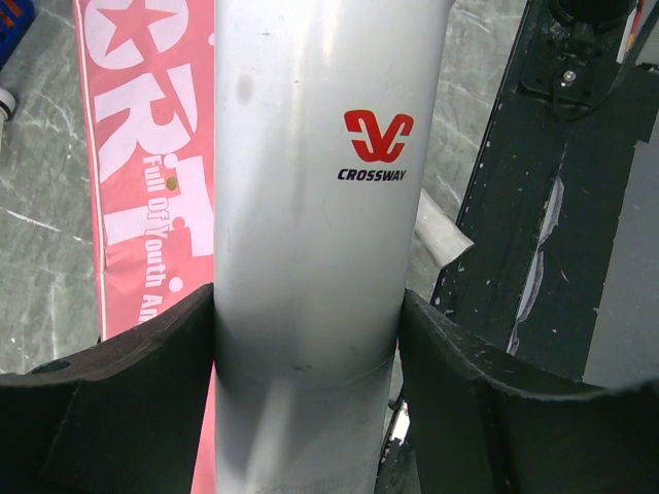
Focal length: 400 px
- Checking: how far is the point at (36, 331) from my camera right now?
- Approximately 34.5 cm.
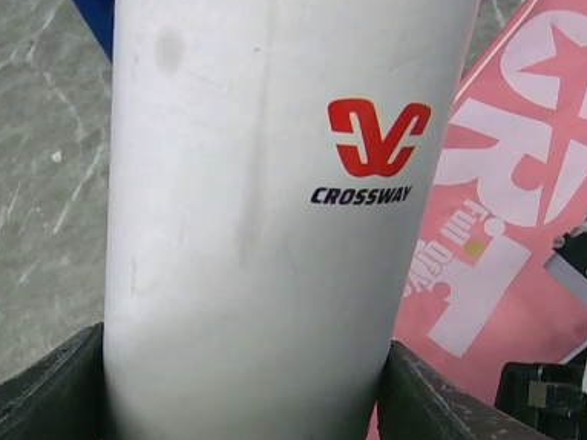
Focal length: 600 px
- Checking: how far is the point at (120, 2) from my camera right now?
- Approximately 9.9 cm.
